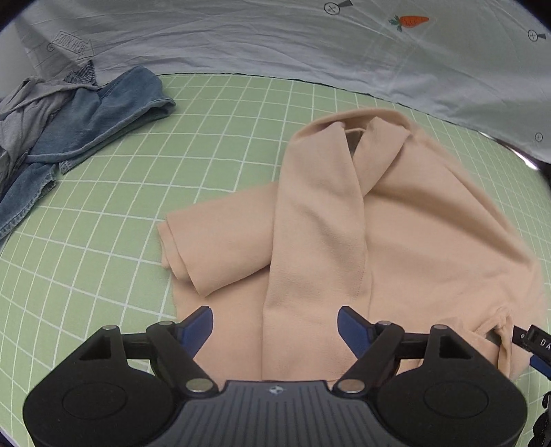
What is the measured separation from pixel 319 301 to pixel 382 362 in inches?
6.16

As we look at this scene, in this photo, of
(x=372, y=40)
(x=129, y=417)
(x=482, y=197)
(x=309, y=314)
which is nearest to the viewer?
(x=129, y=417)

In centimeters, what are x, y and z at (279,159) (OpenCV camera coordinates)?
(0.5, -10.8, 30.1)

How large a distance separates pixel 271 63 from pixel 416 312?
0.480m

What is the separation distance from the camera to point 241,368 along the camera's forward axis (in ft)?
0.644

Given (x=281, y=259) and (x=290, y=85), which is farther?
(x=290, y=85)

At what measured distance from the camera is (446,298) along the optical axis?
0.227 m

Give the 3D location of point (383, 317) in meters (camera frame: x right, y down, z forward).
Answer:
(0.102, 0.067, 0.222)

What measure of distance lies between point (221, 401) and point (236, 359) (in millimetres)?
158

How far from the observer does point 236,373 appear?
0.194 m

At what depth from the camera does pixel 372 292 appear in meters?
0.233

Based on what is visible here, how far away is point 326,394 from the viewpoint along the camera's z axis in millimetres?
56

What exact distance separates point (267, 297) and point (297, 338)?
0.044 metres

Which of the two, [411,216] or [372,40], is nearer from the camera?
[411,216]

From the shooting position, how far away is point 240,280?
0.758 ft

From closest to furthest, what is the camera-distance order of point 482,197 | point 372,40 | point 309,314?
1. point 309,314
2. point 482,197
3. point 372,40

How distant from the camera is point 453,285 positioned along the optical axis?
0.765 ft

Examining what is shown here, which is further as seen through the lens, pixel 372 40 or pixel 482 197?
pixel 372 40

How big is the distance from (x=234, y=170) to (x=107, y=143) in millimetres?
219

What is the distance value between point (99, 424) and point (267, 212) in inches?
9.16

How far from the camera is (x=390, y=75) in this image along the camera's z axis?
382 millimetres

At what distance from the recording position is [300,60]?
39.4 cm

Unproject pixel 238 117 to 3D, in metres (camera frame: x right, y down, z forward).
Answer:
(-0.053, -0.188, 0.337)
